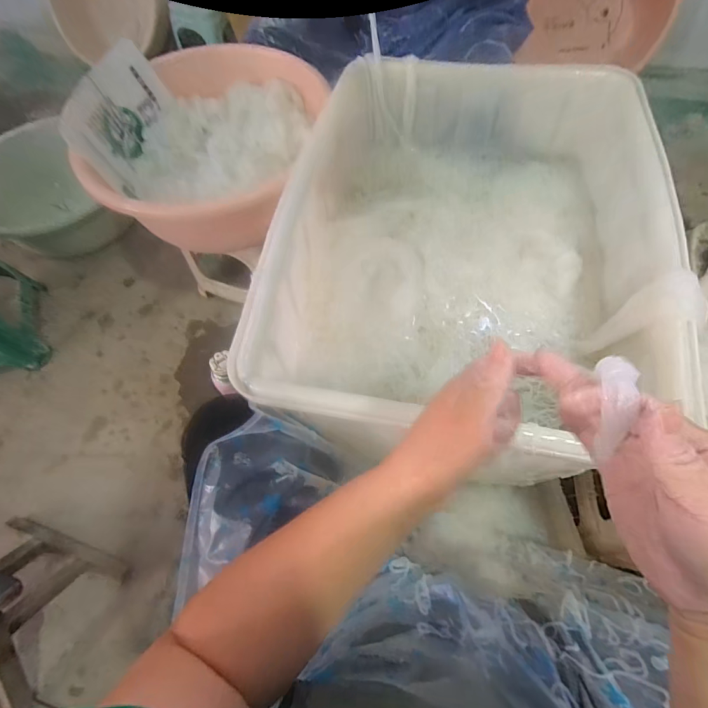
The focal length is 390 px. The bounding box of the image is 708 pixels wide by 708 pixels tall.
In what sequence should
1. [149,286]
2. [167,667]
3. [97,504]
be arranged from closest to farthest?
[167,667] < [97,504] < [149,286]

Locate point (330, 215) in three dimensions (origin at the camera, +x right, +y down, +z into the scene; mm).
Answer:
(-44, -256, 721)

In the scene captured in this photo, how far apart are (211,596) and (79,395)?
3.458 feet

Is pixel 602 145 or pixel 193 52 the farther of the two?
pixel 193 52

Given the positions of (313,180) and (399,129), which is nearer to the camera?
(313,180)

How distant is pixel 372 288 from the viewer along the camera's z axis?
2.115 ft

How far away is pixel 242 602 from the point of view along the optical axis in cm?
26.5

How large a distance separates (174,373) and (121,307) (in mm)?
290

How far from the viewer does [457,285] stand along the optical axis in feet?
2.129

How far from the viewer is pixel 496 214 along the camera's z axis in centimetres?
72.0

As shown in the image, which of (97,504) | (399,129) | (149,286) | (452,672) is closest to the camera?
(452,672)

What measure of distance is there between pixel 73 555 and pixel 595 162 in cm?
131.7

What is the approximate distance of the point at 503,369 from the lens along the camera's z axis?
0.235 meters

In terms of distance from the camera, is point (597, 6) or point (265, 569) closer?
point (265, 569)

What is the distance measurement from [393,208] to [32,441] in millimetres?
1048

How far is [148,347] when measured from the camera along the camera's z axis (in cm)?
99.0

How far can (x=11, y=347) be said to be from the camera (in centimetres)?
96.4

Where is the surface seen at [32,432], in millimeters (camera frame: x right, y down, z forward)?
(-819, 200, 994)

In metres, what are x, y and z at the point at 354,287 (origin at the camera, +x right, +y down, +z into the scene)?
(0.002, -0.109, 0.643)

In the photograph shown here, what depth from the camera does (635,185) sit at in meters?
0.584

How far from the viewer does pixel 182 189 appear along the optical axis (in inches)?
29.17

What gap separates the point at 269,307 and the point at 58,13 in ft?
7.486

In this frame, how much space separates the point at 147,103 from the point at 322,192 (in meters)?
0.492
